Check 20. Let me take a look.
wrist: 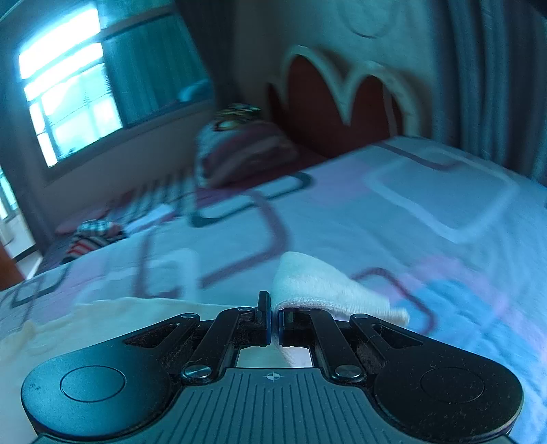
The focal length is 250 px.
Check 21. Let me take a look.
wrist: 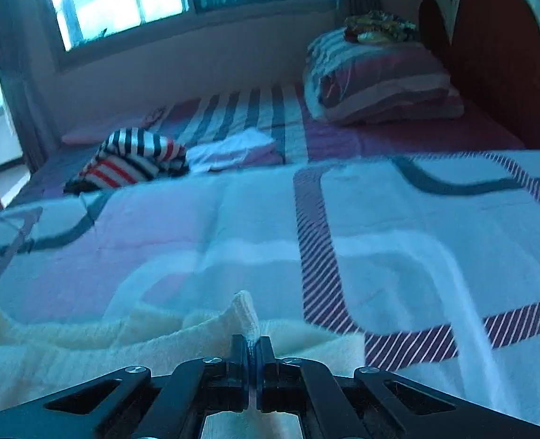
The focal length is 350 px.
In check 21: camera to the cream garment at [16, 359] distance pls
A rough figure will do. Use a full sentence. The depth of the cream garment at [16, 359] is 16 centimetres.
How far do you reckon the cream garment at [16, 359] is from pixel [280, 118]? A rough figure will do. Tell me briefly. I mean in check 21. Straight-line distance, the cream garment at [16, 359] to pixel [280, 118]: 122 centimetres.
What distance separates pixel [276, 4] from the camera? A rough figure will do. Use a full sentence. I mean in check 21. Pixel [276, 4] lies at roughly 153 centimetres from the camera.
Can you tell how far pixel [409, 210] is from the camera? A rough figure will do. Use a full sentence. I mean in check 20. As far as I can tell, pixel [409, 210] is 34 centimetres from the camera.
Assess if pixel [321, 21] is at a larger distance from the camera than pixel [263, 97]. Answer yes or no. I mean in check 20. No
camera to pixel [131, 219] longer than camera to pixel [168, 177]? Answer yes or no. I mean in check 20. No
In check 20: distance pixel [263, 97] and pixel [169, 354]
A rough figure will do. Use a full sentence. Going straight from pixel [263, 97] to pixel [169, 354] covers 200 centimetres.
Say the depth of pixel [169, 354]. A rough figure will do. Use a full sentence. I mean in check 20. The estimated depth of pixel [169, 354] from the camera is 6 centimetres.
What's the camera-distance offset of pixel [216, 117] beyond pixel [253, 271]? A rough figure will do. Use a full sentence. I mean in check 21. The front-to-back separation from pixel [253, 271] back to pixel [216, 117] is 118 centimetres.
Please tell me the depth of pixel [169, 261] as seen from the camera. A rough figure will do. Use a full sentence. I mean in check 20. The camera is separated from pixel [169, 261] by 38 centimetres.
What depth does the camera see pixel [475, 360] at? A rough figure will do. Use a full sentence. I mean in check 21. The depth at pixel [475, 360] is 16 centimetres.
